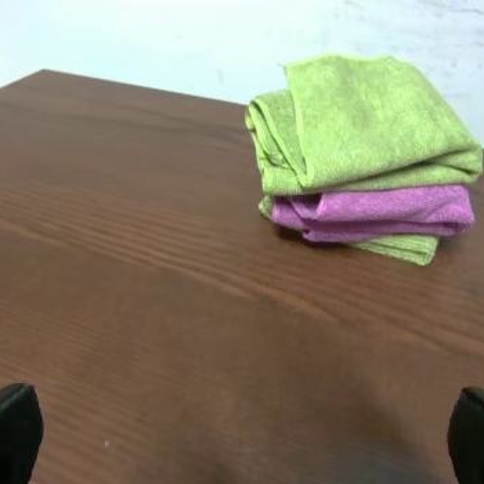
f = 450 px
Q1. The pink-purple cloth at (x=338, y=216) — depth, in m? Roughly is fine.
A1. 0.32 meters

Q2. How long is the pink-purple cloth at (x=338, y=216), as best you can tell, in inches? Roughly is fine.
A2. 6 inches

